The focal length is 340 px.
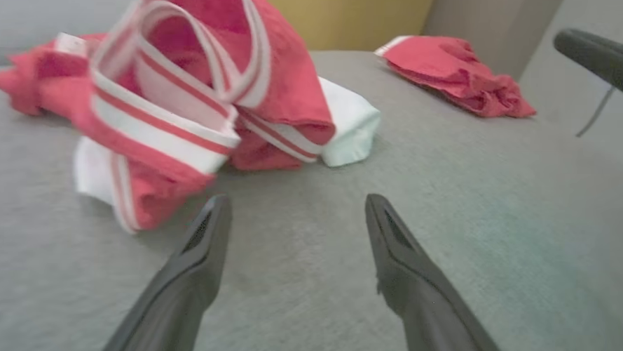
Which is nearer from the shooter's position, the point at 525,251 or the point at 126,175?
the point at 126,175

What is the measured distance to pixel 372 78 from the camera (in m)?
0.414

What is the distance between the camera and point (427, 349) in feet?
0.217

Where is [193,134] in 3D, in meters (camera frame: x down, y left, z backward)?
(-0.016, 0.046, -0.130)

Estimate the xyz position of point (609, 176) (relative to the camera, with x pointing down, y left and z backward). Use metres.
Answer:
(0.001, -0.318, -0.370)

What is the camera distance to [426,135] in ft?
1.039

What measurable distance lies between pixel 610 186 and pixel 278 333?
0.386 metres

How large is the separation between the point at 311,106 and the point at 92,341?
13.8 centimetres

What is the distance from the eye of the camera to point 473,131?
0.360 metres

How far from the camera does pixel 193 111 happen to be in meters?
0.148

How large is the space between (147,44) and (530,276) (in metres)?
0.247

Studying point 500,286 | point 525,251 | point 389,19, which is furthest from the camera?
point 389,19

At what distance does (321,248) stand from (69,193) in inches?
4.94

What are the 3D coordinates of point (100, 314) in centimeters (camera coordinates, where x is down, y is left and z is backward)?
(5.1, 7.8, -12.0)

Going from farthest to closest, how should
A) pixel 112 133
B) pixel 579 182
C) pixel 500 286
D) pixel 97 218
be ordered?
pixel 579 182 > pixel 500 286 > pixel 97 218 > pixel 112 133

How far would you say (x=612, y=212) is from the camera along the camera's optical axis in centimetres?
31.1

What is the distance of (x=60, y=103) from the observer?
19.0 centimetres

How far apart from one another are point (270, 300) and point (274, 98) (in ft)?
0.312

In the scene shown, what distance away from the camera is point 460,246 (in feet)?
0.697

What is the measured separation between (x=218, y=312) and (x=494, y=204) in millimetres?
218

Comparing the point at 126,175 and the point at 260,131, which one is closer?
the point at 126,175

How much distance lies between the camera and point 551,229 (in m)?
0.260
